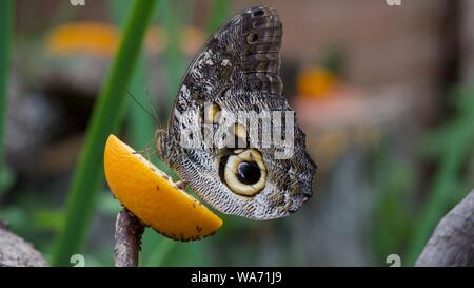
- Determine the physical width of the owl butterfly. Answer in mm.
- I'd say 69 mm.
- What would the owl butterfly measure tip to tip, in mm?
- Around 98 mm, longest side.
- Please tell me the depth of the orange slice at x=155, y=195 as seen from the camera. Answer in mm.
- Estimated at 614 mm.
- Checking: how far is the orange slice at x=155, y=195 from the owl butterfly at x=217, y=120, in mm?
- Just about 66 mm.
